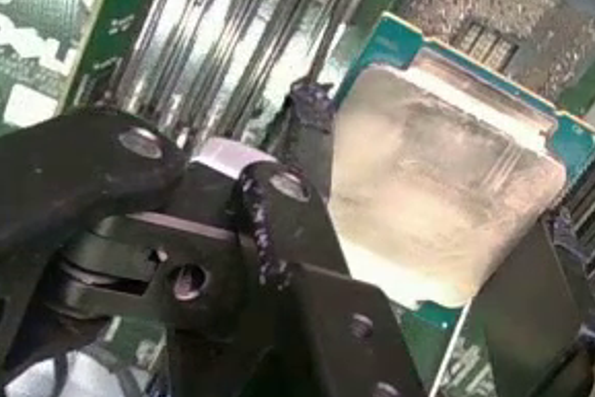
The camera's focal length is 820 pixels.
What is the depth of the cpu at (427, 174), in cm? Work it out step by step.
True span ≈ 4.1 cm
Endpoints: (333, 118), (524, 232)
Span in the image = sqrt((524 - 333)^2 + (232 - 118)^2) = 222 px
Distance = focal length * true span / span in the image = 820 * 4.1 / 222 = 15.1 cm
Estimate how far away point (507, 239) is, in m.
0.153
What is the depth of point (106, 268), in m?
0.100
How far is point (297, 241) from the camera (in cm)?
10.1
